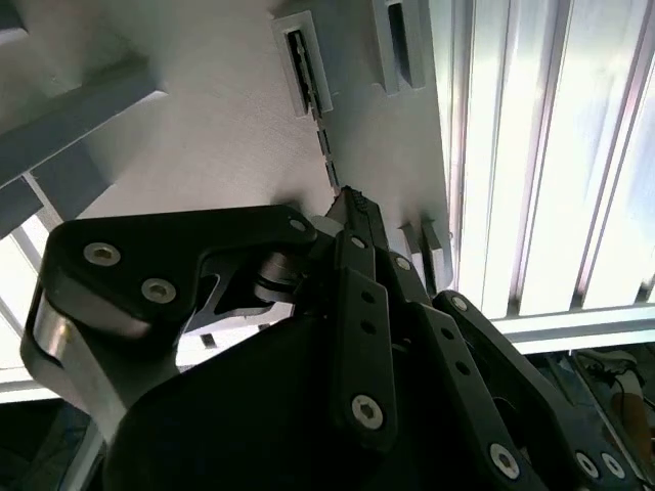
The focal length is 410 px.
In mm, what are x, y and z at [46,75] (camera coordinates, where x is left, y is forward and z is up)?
(119, 170, 71)

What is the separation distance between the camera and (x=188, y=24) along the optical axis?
0.16 metres

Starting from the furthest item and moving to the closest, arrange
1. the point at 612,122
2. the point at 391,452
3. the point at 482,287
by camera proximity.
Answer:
the point at 482,287, the point at 612,122, the point at 391,452

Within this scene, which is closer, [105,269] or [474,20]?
[105,269]

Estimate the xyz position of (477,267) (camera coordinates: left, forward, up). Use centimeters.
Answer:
(-8.8, 23.6, -1.5)

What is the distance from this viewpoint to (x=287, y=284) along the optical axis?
114mm

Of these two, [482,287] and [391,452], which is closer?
[391,452]

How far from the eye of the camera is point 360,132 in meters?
0.18

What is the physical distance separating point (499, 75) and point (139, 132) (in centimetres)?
16.3

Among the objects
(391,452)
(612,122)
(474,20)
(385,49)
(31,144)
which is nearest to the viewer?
(391,452)

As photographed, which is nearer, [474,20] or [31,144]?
[31,144]

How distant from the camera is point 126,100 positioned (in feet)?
0.49

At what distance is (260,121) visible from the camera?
0.595 feet

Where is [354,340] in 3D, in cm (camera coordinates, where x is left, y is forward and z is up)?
(-0.6, 8.0, -1.9)

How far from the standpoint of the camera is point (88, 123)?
0.12 m

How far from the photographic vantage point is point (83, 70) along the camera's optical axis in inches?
6.68

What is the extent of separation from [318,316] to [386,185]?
11.9 centimetres

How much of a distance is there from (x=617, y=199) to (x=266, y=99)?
0.19 metres

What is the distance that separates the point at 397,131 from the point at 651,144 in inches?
4.92

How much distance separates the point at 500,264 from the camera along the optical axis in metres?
0.23

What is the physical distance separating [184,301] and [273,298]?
3.8cm

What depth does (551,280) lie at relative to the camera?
0.24 meters
